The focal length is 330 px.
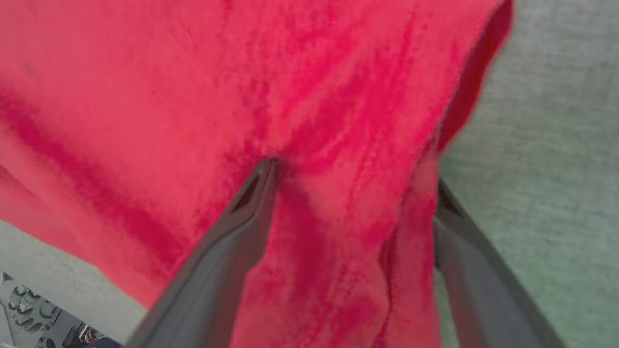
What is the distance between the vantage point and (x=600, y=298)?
8.0cm

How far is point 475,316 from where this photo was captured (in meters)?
0.064

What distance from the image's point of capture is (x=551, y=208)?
0.264 ft

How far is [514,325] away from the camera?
0.059 m

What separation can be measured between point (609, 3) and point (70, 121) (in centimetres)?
20.1

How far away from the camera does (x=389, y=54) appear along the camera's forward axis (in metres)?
0.086

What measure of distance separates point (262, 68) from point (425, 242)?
73mm

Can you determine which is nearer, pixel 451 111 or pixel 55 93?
pixel 451 111

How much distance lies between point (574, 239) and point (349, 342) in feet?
0.243

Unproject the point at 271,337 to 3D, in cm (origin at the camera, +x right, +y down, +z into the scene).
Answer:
(-1.3, 5.7, 12.0)

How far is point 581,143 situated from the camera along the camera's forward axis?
7.5 cm

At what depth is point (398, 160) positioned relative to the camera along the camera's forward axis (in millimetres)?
89

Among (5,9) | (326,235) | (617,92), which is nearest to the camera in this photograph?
(617,92)

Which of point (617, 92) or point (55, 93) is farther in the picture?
point (55, 93)

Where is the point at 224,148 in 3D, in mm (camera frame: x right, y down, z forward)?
(-30, -9, 117)

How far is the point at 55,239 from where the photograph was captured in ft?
0.571

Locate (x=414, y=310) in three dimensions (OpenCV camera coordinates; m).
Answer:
(0.032, 0.041, 0.100)

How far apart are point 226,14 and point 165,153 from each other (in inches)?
2.22

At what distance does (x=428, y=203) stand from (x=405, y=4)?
2.13 inches

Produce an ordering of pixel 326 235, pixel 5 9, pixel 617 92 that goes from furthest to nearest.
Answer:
pixel 5 9 → pixel 326 235 → pixel 617 92

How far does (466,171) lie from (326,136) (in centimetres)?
4.2

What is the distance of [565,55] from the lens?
0.073 metres

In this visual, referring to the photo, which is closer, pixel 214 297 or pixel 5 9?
pixel 214 297
